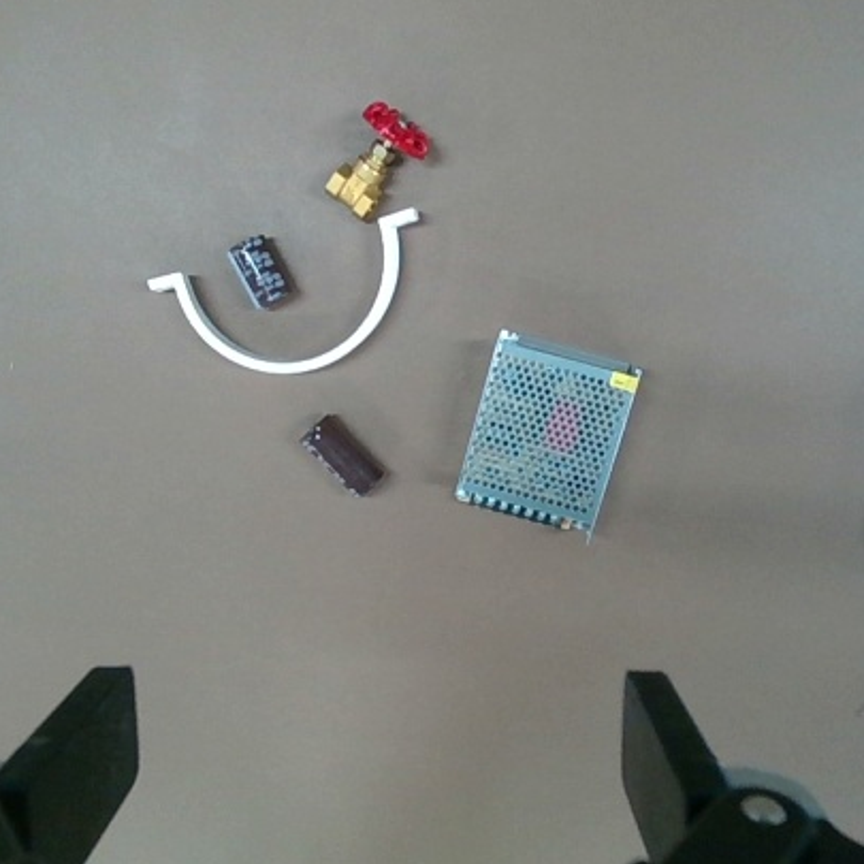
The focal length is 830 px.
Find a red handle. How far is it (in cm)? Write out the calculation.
Position in the image: (408, 137)
Opposite edges: (367, 108), (427, 152)
Span in pixels = sqrt((427 - 367)^2 + (152 - 108)^2) = 74 px
Real span ≈ 4.9 cm
Depth = focal length * real span / span in pixels = 830 * 4.9 / 74 = 55.0 cm
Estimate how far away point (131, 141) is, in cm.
59.7
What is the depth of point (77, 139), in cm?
59.9
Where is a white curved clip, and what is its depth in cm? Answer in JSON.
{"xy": [176, 282], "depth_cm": 59.0}
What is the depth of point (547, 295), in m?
0.598
